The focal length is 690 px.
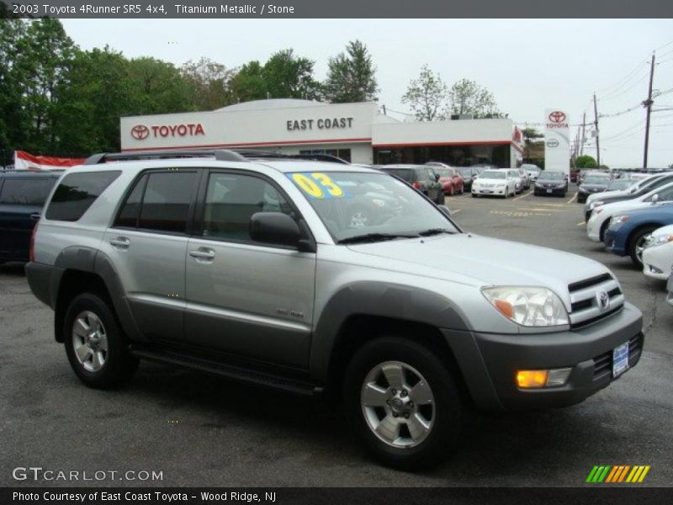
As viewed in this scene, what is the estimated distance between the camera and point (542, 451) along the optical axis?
14.1 ft

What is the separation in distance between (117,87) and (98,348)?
193 ft

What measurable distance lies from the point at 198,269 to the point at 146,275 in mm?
584

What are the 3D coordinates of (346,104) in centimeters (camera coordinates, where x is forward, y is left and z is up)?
(4934, -69, 1056)

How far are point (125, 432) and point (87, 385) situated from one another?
3.89 feet

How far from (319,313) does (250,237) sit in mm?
788

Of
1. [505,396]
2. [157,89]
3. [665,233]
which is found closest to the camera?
[505,396]

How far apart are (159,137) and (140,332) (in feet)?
162

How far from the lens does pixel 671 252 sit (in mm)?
9156

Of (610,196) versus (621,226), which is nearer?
(621,226)

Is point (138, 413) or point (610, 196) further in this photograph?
point (610, 196)

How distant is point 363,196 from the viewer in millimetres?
4875

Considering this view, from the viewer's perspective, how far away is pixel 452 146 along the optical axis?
4753 centimetres

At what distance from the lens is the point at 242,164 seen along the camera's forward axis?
16.0 ft

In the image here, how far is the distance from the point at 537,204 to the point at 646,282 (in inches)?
841

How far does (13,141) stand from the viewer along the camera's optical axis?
47.9 m

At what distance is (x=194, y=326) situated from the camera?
15.9ft

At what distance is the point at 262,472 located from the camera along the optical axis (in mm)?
4008

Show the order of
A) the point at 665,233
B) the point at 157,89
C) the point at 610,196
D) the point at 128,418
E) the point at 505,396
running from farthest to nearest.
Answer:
the point at 157,89
the point at 610,196
the point at 665,233
the point at 128,418
the point at 505,396

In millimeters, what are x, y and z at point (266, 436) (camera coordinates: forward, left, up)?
(4602, 469, -1226)

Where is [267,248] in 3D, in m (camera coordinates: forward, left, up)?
(4.48, 0.45, 0.02)

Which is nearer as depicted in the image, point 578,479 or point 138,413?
point 578,479

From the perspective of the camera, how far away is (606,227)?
14.3 metres
